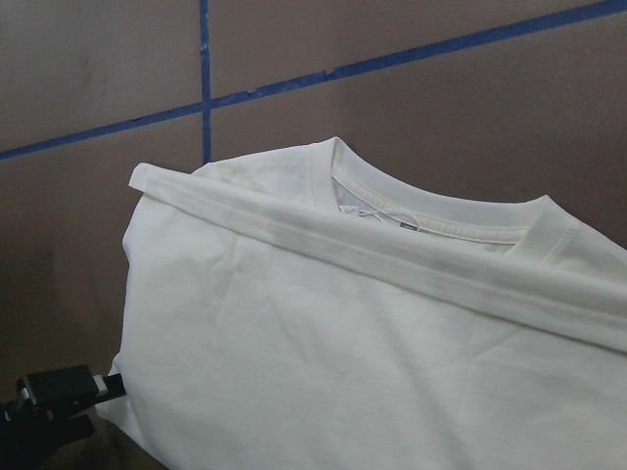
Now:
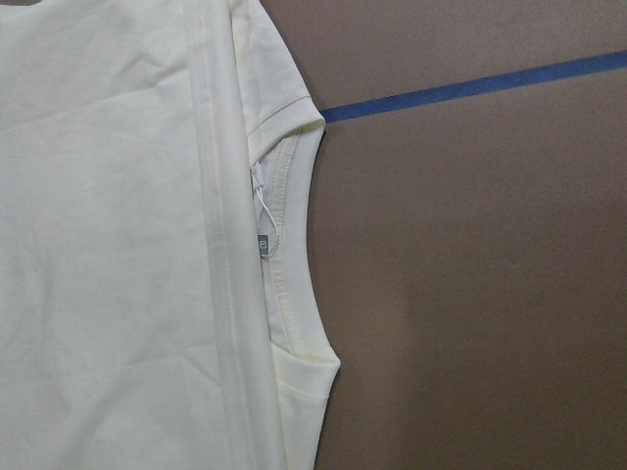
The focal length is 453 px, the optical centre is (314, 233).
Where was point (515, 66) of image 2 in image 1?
[518, 17]
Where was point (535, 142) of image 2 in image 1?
[532, 82]
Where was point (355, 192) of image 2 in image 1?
[379, 131]
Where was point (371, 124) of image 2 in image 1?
[394, 73]
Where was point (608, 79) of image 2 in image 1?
[598, 24]
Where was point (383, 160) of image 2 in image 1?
[403, 103]
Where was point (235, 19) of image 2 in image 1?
out of view
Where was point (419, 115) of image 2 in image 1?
[435, 63]
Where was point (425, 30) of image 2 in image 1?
out of view
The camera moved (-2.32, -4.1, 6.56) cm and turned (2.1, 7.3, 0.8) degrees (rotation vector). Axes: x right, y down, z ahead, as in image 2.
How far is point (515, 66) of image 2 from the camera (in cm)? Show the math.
In image 1: (518, 17)
Lens distortion: small
Corrected for the turn = (518, 17) rotated by (-2.1, -7.3, -0.8) degrees = (447, 44)
Disparity in x = 447 - 515 = -68 px
Pixels from centre = 447 - 314 = 133 px
Depth = (focal length * move right - pixels from centre * move ahead) / disparity = (453 * (-2.32) - 133 * 6.56) / (-68) = (-1050.96 - 872.48) / (-68) = -1923.44 / (-68) = 28.3 cm
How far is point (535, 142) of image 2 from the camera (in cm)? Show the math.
In image 1: (532, 82)
Lens distortion: small
Corrected for the turn = (532, 82) rotated by (-2.1, -7.3, -0.8) degrees = (461, 105)
Disparity in x = 461 - 535 = -74 px
Pixels from centre = 461 - 314 = 147 px
Depth = (focal length * move right - pixels from centre * move ahead) / disparity = (453 * (-2.32) - 147 * 6.56) / (-74) = (-1050.96 - 964.32) / (-74) = -2015.28 / (-74) = 27.2 cm
